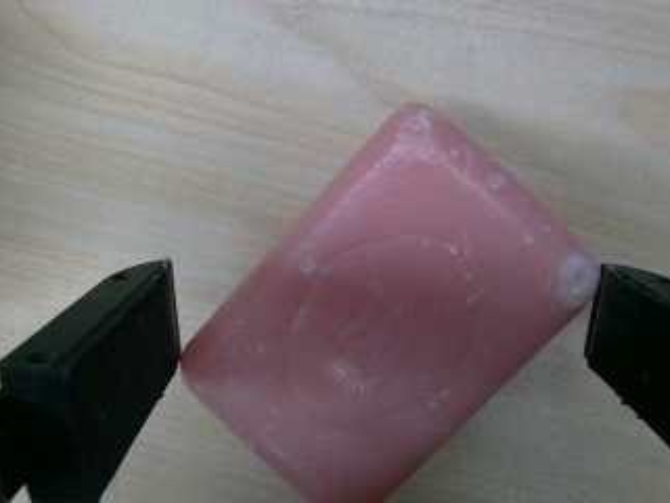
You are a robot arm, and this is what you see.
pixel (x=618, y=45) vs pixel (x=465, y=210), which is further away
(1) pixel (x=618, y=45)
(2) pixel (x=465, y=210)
1

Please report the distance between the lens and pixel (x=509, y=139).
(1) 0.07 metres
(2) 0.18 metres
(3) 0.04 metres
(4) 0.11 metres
4

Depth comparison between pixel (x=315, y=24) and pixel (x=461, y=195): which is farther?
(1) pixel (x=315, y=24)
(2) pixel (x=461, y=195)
1

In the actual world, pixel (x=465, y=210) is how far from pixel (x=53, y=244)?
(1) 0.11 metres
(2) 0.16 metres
1

